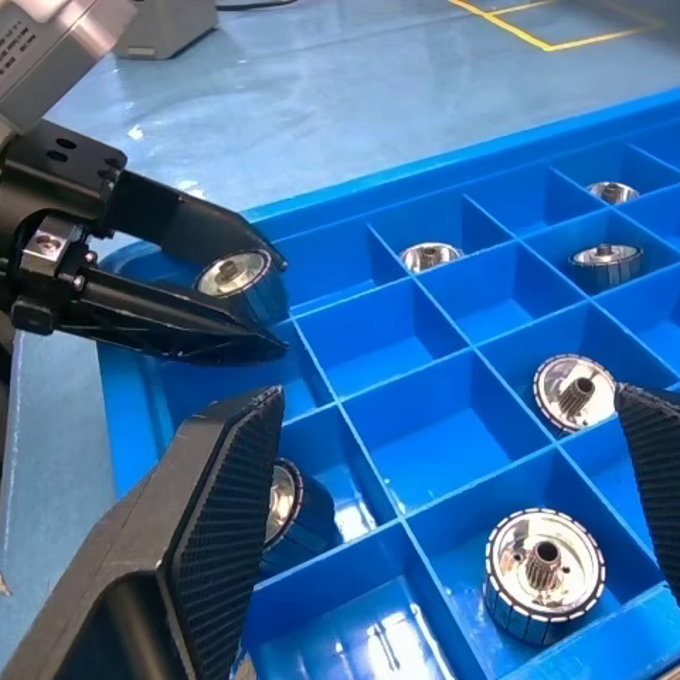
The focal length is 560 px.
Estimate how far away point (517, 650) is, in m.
0.169
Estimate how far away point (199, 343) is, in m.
0.195
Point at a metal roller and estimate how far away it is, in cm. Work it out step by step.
Pixel: (543, 560)
Edge pixels: (493, 619), (583, 528)
Size in the image = √((583 - 493)² + (619 - 528)²) = 128 px
True size ≈ 4.0 cm
Distance from the camera = focal length × true size / size in the image = 560 × 4.0 / 128 = 17.5 cm
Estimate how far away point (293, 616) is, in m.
0.172
